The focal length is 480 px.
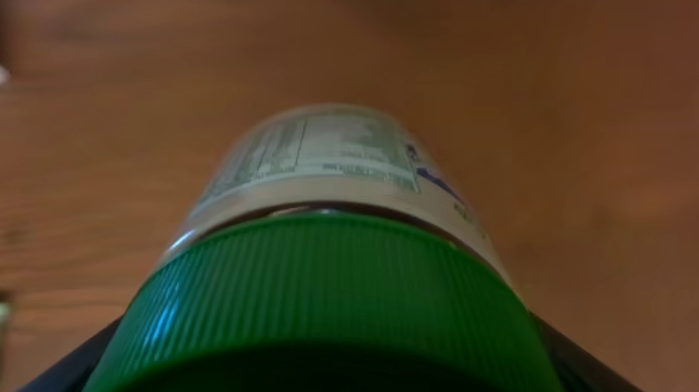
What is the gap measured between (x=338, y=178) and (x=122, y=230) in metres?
0.35

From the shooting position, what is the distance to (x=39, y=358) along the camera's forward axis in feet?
1.22

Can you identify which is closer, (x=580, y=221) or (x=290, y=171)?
(x=290, y=171)

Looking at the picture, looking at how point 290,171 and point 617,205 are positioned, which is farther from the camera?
point 617,205

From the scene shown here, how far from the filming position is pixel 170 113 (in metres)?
0.39

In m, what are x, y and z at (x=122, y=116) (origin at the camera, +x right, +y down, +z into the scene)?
(-0.187, -0.065, 0.382)

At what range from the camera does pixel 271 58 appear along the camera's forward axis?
15.44 inches

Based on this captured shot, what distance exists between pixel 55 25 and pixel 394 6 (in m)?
0.28

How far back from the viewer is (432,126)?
1.311ft

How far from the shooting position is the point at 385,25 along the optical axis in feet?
1.31

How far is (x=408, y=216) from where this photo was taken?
0.247 feet

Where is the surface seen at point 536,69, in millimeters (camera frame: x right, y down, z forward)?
(155, -106, 407)

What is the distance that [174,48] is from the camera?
387mm

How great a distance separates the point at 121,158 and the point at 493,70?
315mm

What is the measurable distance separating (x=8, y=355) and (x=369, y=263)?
0.43 m

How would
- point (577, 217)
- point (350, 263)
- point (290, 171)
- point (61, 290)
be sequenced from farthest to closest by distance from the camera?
point (577, 217)
point (61, 290)
point (290, 171)
point (350, 263)

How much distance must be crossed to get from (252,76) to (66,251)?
207 mm

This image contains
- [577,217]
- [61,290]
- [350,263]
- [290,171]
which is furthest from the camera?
[577,217]

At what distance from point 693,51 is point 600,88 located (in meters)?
0.09

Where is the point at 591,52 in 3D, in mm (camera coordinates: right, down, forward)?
(202, -121, 411)

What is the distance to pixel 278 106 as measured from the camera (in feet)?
1.28

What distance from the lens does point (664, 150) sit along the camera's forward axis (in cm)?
41.3
